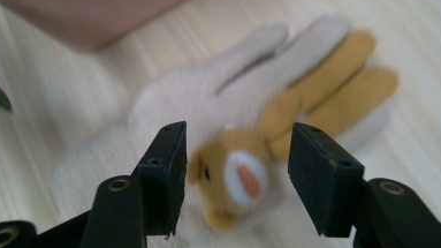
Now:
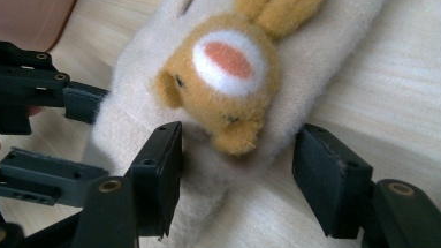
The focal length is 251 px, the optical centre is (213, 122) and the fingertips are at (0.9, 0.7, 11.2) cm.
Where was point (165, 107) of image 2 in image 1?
out of view
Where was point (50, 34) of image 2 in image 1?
[99, 38]
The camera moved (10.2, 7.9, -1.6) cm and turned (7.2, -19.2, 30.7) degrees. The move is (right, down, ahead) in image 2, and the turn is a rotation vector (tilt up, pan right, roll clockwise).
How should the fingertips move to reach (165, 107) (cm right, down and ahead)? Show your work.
Same point in image 1: out of view, so can't triangulate
Depth ≈ 10.4 cm
Right of the camera = (x - centre x) * depth / focal length = (165 - 213) * 10.4 / 251 = -2.0 cm
Down from the camera = (y - centre y) * depth / focal length = (107 - 122) * 10.4 / 251 = -0.6 cm
From the fingertips = (right, down, depth) - fingertips = (-2.0, -0.6, 10.4) - (0.9, 0.7, 11.2) = (-2.9, -1.3, -0.8) cm
Would closing now pinch that exact spot? maybe
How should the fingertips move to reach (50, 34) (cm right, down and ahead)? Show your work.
Same point in image 1: (99, 38)
Lens distortion: small
With the camera's turn undone = (99, 38) rotated by (-7.2, 19.2, -30.7) degrees = (173, 118)
Disparity in x = 173 - 50 = 123 px
Pixels from centre = 173 - 213 = -40 px
Depth = (focal length * move right - pixels from centre * move ahead) / disparity = (251 * 10.2 - (-40) * (-1.6)) / 123 = (2560.2 - 64) / 123 = 2496.2 / 123 = 20.3 cm
Right of the camera ≈ -13.4 cm
Down from the camera ≈ -7.2 cm
From the fingertips = (right, down, depth) - fingertips = (-13.4, -7.2, 20.3) - (0.9, 0.7, 11.2) = (-14.3, -7.9, 9.1) cm
Would closing now pinch that exact spot? no
